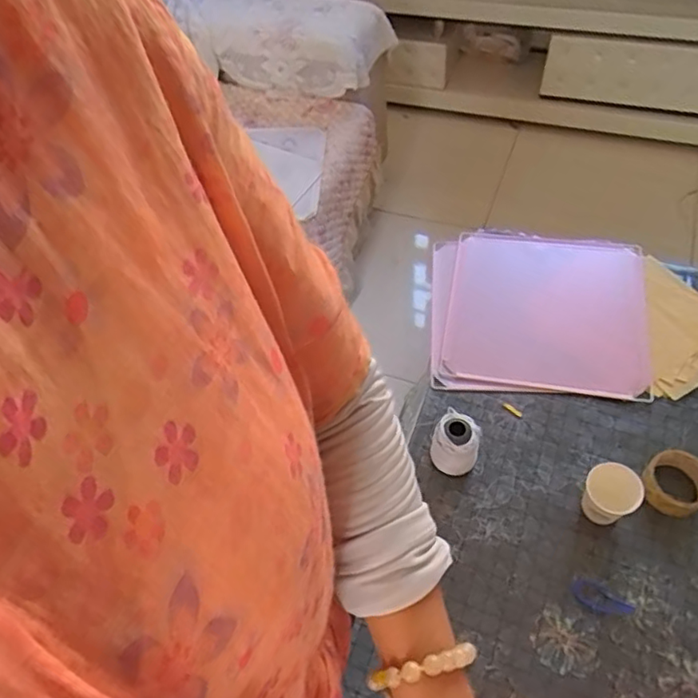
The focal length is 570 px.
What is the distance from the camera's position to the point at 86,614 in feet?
0.550

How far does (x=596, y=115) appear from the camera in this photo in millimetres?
2020

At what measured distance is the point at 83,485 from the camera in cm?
16.9

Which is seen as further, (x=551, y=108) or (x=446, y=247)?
(x=551, y=108)

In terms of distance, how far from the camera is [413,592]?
1.037 ft

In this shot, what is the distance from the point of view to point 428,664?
303mm

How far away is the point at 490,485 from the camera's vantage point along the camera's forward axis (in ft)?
2.955

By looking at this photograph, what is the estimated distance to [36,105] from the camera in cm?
16.8

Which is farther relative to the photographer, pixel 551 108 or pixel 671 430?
pixel 551 108

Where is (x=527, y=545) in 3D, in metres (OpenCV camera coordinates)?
(0.265, 0.291, 0.841)

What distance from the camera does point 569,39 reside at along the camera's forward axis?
6.019ft

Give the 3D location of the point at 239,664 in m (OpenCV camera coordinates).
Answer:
(-0.040, 0.114, 0.206)

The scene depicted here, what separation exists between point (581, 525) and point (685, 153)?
1733 mm

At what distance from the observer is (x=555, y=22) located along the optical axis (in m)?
1.821

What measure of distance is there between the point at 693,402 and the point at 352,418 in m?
0.834

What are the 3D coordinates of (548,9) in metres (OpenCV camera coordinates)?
(0.637, -1.084, 1.813)

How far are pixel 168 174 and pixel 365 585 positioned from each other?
0.787 ft

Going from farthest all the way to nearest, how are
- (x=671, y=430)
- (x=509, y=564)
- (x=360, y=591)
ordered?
(x=671, y=430) > (x=509, y=564) > (x=360, y=591)

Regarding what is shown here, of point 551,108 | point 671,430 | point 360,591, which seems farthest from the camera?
point 551,108

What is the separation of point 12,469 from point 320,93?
1.605 metres

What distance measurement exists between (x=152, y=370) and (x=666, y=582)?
861 mm

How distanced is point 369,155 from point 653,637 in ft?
4.426

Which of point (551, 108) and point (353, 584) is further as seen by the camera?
point (551, 108)
